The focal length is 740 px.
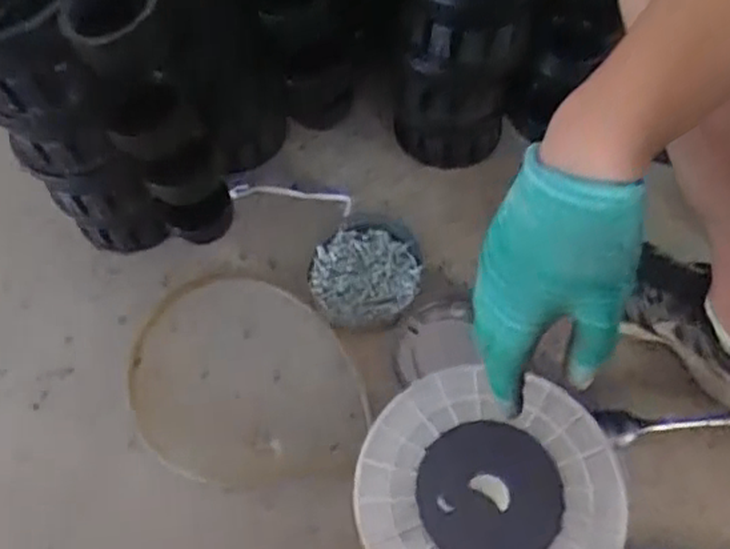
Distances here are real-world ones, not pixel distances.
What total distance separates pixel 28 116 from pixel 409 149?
457mm

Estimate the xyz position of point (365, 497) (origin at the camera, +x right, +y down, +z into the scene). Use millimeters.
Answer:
(0, 162, 539)

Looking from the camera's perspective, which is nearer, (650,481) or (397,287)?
(650,481)

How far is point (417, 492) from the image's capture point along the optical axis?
54.3cm

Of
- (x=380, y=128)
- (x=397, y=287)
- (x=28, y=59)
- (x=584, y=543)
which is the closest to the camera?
(x=584, y=543)

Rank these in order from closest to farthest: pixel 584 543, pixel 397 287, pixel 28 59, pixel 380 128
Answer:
pixel 584 543
pixel 28 59
pixel 397 287
pixel 380 128

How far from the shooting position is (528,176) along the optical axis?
0.418 m

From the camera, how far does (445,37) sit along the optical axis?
72.3cm

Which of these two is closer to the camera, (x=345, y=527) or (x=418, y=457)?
(x=418, y=457)

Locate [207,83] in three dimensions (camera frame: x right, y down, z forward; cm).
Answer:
(-15.2, -18.4, 71.4)

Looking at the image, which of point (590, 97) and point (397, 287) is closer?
point (590, 97)

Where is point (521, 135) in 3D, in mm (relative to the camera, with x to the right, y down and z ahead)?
(192, -171, 909)

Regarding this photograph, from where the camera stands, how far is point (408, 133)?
89.7 cm

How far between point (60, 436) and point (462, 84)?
553mm

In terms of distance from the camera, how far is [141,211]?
790 mm

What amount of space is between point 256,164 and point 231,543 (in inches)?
17.15

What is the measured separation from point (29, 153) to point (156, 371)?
0.262 m

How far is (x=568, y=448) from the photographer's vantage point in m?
0.554

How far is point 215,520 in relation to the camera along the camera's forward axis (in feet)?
2.355

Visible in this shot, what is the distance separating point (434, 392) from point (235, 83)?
38.3cm

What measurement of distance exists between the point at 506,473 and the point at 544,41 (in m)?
0.481

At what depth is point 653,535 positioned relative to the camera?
2.359ft

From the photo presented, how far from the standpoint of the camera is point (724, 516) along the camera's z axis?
28.62 inches
